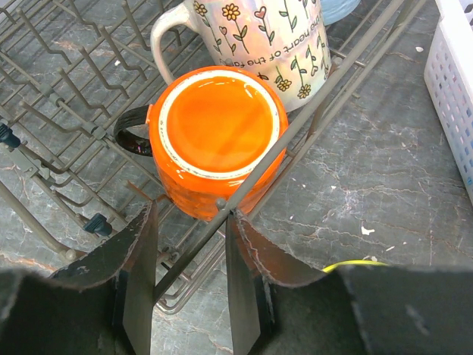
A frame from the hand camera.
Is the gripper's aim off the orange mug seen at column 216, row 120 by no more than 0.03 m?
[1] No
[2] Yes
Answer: 2
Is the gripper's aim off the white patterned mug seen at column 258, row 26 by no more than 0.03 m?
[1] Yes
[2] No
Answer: 2
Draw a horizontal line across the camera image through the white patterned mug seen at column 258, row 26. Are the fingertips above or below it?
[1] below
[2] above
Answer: 1
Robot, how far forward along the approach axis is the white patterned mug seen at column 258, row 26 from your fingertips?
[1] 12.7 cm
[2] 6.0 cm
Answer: 1
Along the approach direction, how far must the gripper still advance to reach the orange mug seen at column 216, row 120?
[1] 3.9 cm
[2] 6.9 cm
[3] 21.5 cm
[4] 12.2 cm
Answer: 2
